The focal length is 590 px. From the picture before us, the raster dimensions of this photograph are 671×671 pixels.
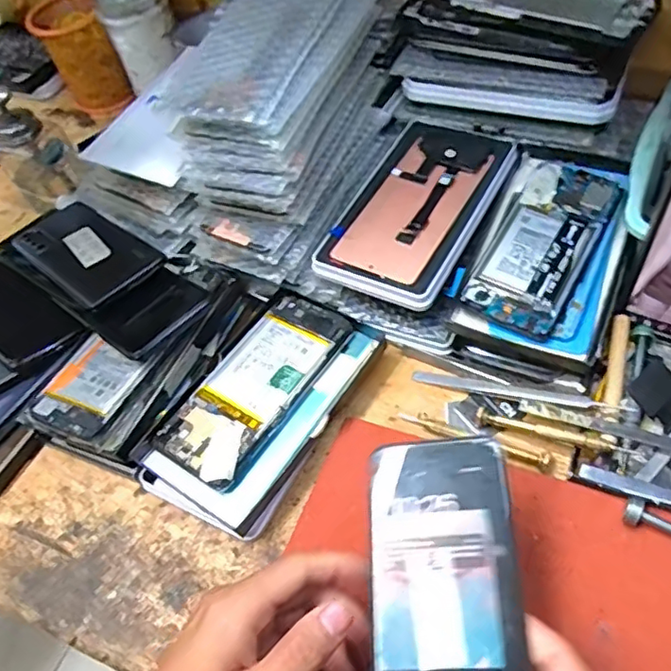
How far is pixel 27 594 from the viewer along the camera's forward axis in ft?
1.31

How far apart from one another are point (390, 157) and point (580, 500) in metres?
0.31

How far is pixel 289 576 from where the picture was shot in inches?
11.97

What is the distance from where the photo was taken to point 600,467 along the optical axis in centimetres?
38.5

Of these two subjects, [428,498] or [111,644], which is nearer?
[428,498]

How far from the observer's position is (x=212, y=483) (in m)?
0.40

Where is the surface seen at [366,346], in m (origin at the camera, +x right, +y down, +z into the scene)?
(0.024, 0.009, 0.459)

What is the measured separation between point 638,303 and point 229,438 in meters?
0.31

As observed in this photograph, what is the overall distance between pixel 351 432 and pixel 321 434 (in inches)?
0.91

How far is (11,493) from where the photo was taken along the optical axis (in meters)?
0.45

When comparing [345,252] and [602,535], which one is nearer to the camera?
[602,535]

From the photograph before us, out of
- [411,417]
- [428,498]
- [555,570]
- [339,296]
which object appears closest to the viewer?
[428,498]

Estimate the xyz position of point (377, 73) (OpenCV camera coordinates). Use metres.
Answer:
(0.036, -0.220, 0.509)

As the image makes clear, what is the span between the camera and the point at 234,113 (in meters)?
0.39

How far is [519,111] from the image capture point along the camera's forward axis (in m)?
0.47

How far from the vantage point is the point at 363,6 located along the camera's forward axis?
0.45 m

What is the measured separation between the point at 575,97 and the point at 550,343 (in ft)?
0.64

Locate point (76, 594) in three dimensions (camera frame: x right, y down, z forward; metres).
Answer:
(-0.172, 0.173, 0.396)

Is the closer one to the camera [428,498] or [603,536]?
[428,498]

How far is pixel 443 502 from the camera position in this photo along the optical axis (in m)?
0.32

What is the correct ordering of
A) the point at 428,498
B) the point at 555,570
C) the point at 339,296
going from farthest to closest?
the point at 339,296 → the point at 555,570 → the point at 428,498

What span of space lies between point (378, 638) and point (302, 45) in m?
0.38

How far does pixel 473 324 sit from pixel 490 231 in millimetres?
88
